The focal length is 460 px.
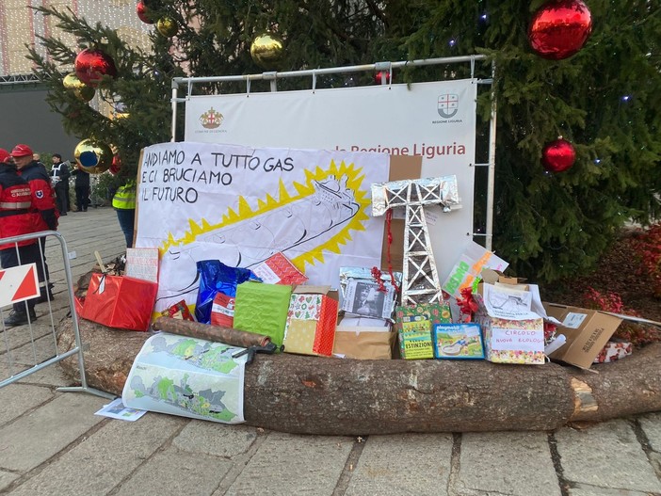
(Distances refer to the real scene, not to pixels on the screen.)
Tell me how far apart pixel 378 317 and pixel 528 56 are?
7.30 feet

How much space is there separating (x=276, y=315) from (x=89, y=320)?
1.73 meters

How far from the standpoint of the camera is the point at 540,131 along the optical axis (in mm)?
3637

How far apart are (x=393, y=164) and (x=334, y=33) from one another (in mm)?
2450

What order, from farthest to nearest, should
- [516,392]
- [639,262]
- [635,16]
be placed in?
[639,262]
[635,16]
[516,392]

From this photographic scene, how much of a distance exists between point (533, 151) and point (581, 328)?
1.41 m

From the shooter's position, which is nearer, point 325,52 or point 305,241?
point 305,241

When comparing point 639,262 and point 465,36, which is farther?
point 639,262

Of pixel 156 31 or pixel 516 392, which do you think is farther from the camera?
pixel 156 31

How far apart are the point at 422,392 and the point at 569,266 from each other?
222 cm

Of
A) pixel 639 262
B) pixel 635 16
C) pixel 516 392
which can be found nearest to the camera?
pixel 516 392

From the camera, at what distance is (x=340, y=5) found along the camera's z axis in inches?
225

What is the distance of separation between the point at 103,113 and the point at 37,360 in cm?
328

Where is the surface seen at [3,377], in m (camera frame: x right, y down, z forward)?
(-2.73, 1.09, 3.86)

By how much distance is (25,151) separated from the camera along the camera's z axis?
16.9ft

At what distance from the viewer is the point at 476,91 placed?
376 centimetres

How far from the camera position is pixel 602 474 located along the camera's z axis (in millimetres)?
2492

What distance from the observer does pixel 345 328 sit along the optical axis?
3453mm

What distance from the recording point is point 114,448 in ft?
9.34

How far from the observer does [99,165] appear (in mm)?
5344

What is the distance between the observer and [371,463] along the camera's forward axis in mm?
2672

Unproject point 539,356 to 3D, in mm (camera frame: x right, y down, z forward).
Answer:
(1315, 683, 2912)

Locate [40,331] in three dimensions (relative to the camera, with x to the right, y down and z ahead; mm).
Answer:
(-3043, 878, 4840)
